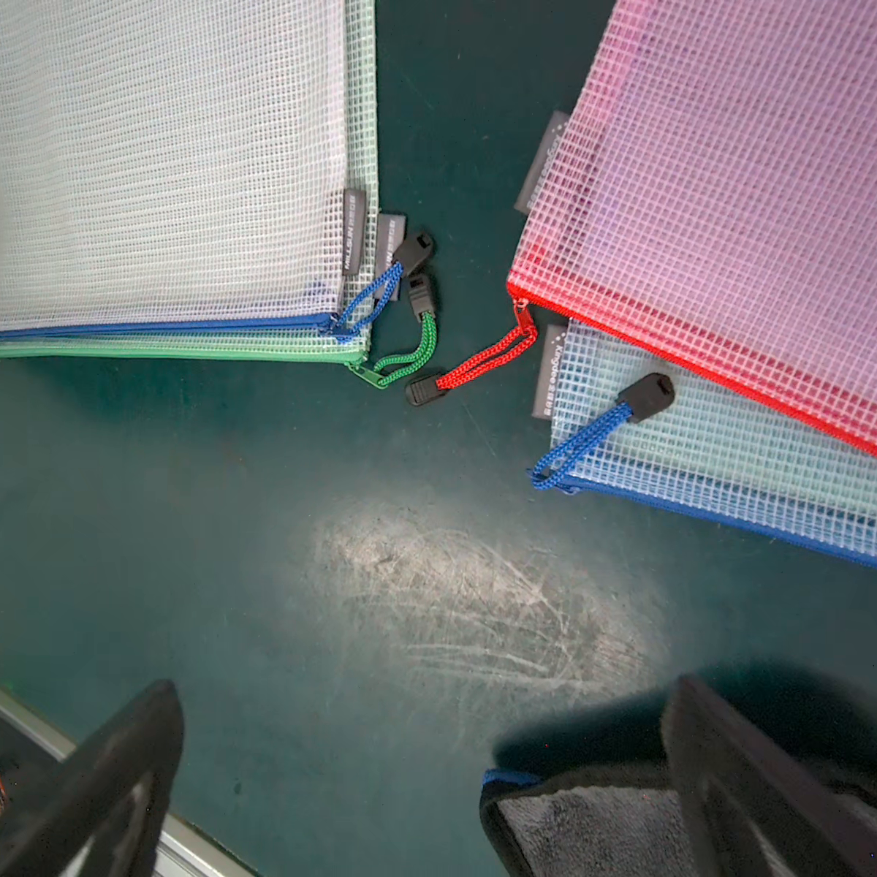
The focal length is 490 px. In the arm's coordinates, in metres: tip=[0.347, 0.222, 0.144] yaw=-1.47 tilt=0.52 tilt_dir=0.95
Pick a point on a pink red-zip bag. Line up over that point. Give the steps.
Pink red-zip bag: pixel (840, 226)
Spot straight below the gripper: (536, 520)
Gap right in the image ~ 0.094 m
Gap up in the image ~ 0.105 m
Image right, in the arm's axes = (cos(yaw), sin(yaw)) = (cos(-1.47), sin(-1.47)) = (0.101, -0.995)
Image up, in the arm's axes = (-sin(yaw), cos(yaw)) = (0.995, 0.101)
Move = gap right * image right + gap up * image up = 0.094 * (0.101, -0.995) + 0.105 * (0.995, 0.101) = (0.114, -0.083) m
Target = tip + move = (0.347, 0.222) + (0.114, -0.083) = (0.461, 0.139) m
Length of the move = sqrt(0.114**2 + (-0.083)**2) = 0.141 m
Already lined up (within 0.02 m)? 0.141 >= 0.02, so no
